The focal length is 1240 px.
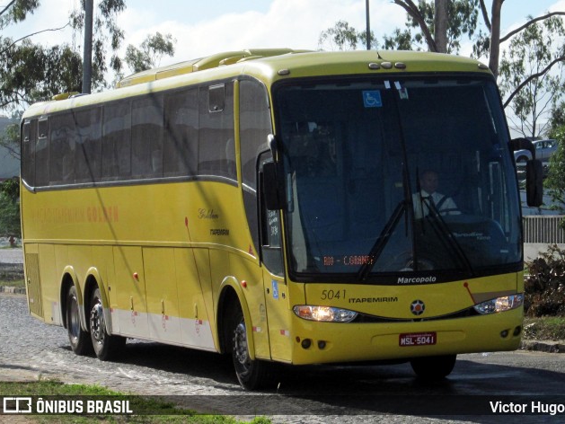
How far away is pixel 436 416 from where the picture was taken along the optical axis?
10.1m

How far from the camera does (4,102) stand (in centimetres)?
4526

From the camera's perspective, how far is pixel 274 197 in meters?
11.1

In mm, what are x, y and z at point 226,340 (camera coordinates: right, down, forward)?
(-580, 1334, 12954)

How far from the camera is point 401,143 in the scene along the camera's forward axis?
11.4 metres

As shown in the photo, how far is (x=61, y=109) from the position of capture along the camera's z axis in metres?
18.1

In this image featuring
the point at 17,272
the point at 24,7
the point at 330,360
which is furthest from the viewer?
the point at 24,7

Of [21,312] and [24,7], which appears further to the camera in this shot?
[24,7]

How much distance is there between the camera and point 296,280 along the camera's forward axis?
11086mm

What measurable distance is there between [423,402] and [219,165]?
11.2 ft

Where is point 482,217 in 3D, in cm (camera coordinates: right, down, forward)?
(185, 5, 1146)

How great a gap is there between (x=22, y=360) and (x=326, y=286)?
645 cm

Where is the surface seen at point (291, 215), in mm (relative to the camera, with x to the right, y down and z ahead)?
(81, 28, 11219)

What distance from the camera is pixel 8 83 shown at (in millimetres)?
44729

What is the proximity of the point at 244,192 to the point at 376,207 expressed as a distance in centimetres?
158

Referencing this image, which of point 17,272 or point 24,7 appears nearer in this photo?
point 17,272

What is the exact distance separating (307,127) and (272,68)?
0.74 m

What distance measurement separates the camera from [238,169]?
12.3 meters

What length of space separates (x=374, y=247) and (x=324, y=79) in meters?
1.70

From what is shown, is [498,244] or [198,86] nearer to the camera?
[498,244]

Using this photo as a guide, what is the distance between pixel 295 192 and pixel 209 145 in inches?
87.3

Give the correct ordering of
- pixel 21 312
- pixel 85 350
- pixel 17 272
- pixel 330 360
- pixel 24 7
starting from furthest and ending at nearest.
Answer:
pixel 24 7 > pixel 17 272 > pixel 21 312 > pixel 85 350 > pixel 330 360

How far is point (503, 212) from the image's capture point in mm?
11560
